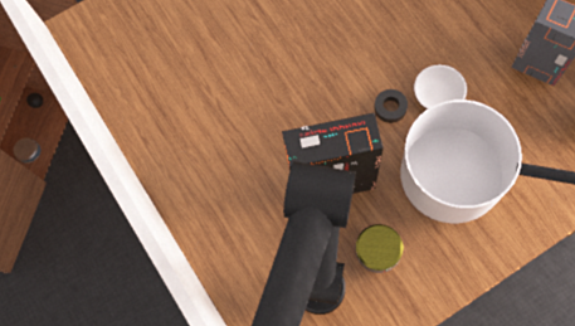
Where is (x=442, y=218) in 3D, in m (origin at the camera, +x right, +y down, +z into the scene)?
(0.284, 0.101, 1.164)

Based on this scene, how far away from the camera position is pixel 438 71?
127.5cm

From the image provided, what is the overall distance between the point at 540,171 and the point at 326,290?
0.418 m

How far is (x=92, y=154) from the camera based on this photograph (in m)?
1.017

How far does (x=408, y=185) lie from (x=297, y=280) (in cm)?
48.3

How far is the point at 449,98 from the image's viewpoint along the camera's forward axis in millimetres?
1265

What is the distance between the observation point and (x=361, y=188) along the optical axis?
119.3 cm

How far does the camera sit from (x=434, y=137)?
4.066 feet

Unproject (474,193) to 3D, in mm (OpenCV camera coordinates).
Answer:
(353, 57, 1196)

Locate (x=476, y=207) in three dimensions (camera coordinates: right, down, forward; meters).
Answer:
(0.320, 0.075, 1.074)

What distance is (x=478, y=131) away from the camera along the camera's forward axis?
4.003ft

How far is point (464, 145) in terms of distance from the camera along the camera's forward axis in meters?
1.230

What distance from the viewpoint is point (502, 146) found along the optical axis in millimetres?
1178

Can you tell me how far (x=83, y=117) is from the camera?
1.040 metres
